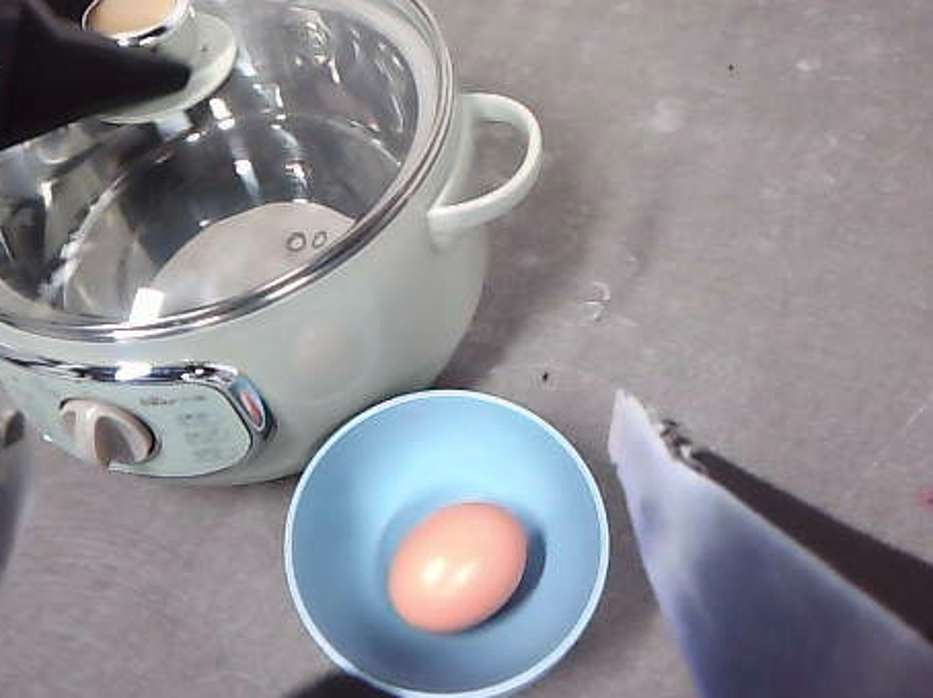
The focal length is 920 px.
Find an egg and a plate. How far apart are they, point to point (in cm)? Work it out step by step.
Egg: pixel (457, 565), depth: about 35.4 cm
Plate: pixel (336, 557), depth: about 37.8 cm
Gap in the image plane: about 4.6 cm
Depth gap = 37.8 - 35.4 = 2.4 cm
Total distance = sqrt(gap in the image plane^2 + depth gap^2) = sqrt(4.6^2 + 2.4^2) = 5.2 cm
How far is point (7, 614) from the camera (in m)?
0.422
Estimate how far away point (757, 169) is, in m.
0.492
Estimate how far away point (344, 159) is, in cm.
49.2
